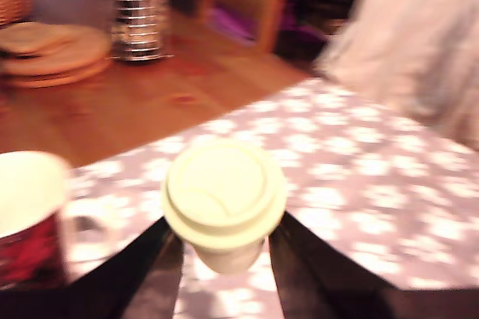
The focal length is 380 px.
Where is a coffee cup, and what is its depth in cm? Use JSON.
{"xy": [224, 194], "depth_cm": 10.3}
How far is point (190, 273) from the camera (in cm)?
28.5
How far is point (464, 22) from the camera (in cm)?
53.2
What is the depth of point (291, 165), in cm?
39.5
